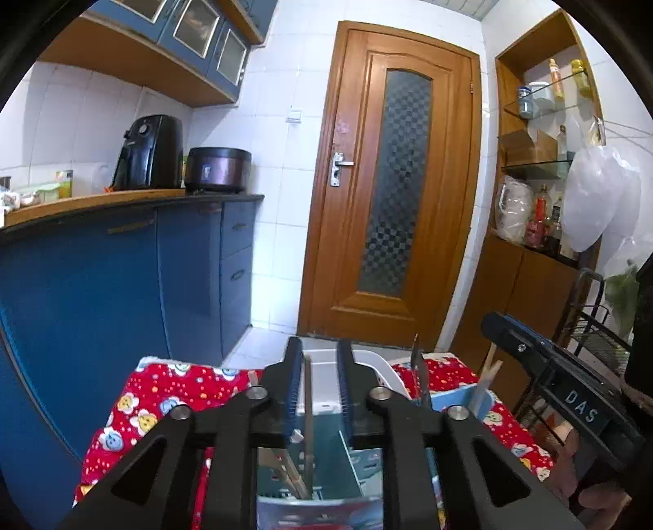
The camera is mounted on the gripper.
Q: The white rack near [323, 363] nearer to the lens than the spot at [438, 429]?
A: No
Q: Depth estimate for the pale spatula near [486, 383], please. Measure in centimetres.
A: 15.5 cm
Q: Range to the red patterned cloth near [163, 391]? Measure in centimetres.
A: 27.0 cm
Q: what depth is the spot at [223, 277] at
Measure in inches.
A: 40.3 in
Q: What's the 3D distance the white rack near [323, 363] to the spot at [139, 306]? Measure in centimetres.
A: 50.5 cm
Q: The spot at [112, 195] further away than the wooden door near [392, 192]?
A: No
